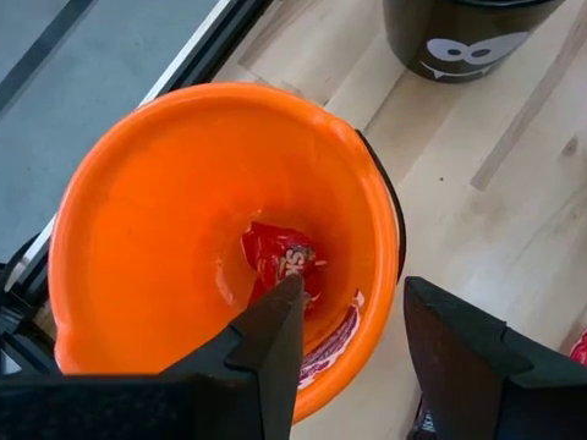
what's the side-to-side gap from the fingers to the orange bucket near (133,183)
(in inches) Left by 4.5 in.
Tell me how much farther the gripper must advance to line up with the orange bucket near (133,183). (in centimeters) 11.8 cm.
